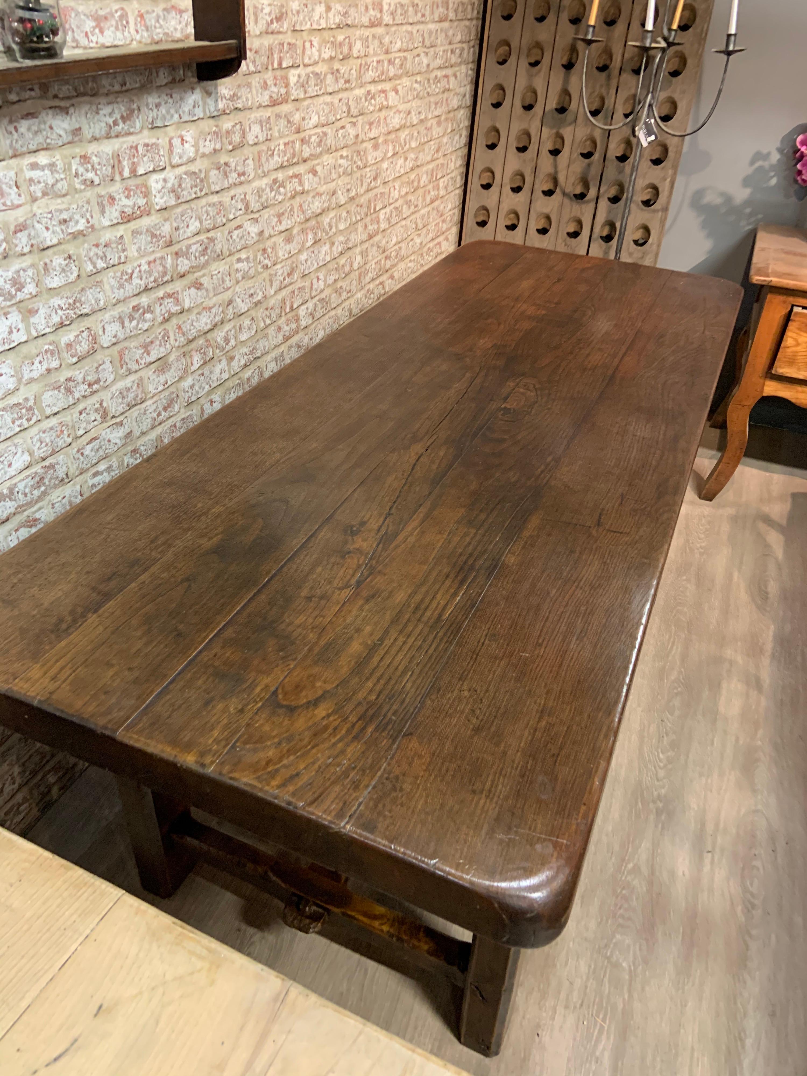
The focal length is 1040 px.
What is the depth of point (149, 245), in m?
2.165
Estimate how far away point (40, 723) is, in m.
1.546
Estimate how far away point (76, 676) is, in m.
1.560
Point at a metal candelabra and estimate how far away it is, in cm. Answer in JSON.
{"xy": [649, 101], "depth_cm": 346.9}
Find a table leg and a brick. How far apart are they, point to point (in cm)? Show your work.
Table leg: pixel (748, 390), depth ≈ 315.2 cm
Brick: pixel (66, 309), depth ≈ 199.7 cm
Difference across the image ≈ 168.8 cm
Depth difference = 315.2 - 199.7 = 115.5 cm
Distance = √(difference across the image² + depth difference²) = √(168.8² + 115.5²) = 204.5 cm
